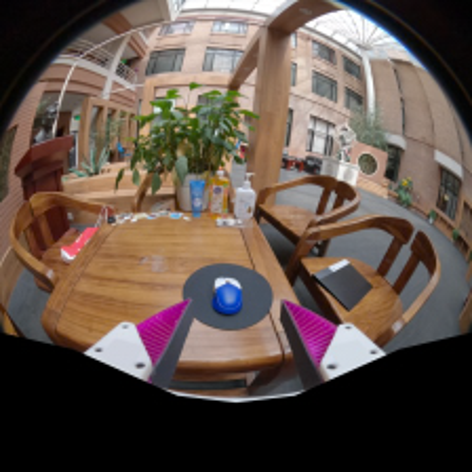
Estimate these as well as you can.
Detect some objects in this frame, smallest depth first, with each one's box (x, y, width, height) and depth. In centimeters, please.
blue computer mouse: [213, 278, 29, 36], 36.4 cm
round black mouse pad: [183, 263, 89, 68], 43.4 cm
orange liquid bottle: [209, 169, 21, 50], 72.3 cm
black laptop: [312, 259, 61, 51], 72.4 cm
blue tube: [190, 179, 14, 38], 73.2 cm
white pump bottle: [234, 173, 21, 46], 76.5 cm
wooden armchair: [255, 175, 105, 82], 124.7 cm

